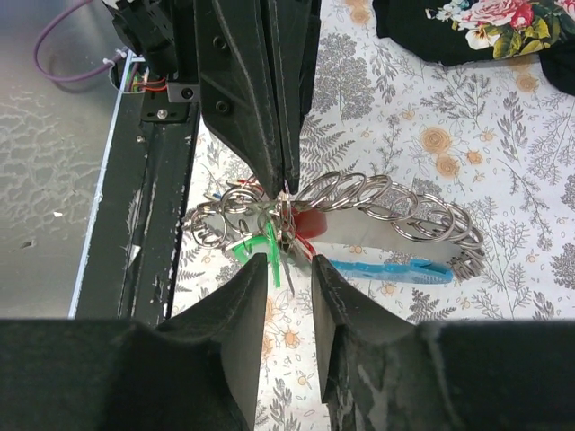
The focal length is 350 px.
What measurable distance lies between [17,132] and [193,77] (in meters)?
0.514

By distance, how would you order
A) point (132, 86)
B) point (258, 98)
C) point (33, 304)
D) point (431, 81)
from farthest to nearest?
point (132, 86), point (431, 81), point (33, 304), point (258, 98)

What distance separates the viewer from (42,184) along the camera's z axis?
0.505 m

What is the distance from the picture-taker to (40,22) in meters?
0.597

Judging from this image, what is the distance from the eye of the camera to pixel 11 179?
0.512 m

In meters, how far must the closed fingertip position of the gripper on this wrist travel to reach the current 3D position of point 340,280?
0.042

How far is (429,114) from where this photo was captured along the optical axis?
490mm

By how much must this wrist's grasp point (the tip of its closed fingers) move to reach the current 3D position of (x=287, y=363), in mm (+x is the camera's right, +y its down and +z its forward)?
(-4, 151, 264)

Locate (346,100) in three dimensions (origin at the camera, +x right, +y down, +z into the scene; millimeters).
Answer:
(80, -173, 508)

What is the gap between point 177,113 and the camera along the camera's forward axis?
0.515 m

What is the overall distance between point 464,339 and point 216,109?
0.161m

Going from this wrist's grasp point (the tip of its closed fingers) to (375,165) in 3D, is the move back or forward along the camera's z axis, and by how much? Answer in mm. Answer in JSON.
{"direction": "forward", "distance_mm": 326}

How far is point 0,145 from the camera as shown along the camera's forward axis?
1.742ft

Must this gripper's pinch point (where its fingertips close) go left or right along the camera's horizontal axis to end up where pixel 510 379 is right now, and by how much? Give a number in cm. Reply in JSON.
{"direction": "right", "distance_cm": 2.0}

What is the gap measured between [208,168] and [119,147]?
142 millimetres

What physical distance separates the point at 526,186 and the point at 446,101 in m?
0.158

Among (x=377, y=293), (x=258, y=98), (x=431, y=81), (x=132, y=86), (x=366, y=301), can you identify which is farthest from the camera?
(x=132, y=86)

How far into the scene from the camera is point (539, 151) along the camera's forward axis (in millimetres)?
462

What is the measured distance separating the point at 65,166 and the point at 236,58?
1.609ft

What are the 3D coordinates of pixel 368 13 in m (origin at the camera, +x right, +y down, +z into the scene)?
(0.123, -0.326, 0.549)

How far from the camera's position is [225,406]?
0.067m

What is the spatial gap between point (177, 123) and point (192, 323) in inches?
19.42

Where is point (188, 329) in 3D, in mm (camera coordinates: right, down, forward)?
(-21, 23, 73)

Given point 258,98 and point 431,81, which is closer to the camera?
point 258,98

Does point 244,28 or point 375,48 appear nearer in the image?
point 244,28

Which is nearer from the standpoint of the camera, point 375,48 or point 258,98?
point 258,98

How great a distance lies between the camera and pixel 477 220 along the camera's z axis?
17.43 inches
